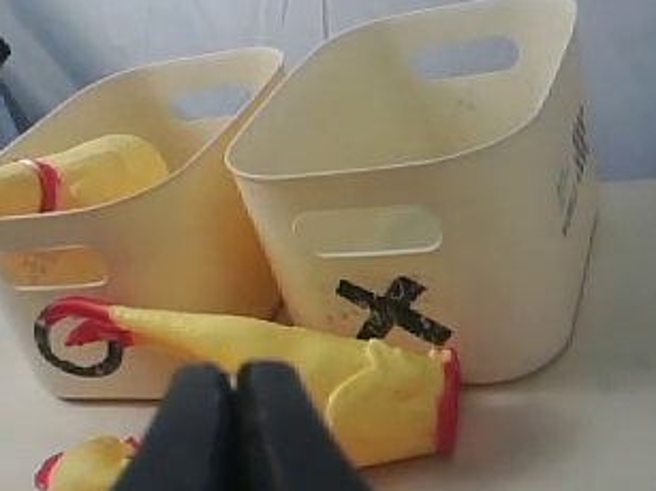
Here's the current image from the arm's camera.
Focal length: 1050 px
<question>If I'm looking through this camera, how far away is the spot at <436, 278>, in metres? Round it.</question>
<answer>The camera is 0.55 m from the spot at <436, 278>.</answer>
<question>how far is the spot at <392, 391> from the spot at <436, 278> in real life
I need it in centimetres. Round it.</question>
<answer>7 cm or so.</answer>
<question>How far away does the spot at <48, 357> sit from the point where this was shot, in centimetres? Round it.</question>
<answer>Around 66 cm.</answer>
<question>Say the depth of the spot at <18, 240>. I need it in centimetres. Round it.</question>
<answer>About 60 cm.</answer>
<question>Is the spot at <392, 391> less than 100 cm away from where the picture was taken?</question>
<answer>yes</answer>
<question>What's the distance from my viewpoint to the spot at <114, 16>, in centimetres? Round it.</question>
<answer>Its depth is about 101 cm.</answer>
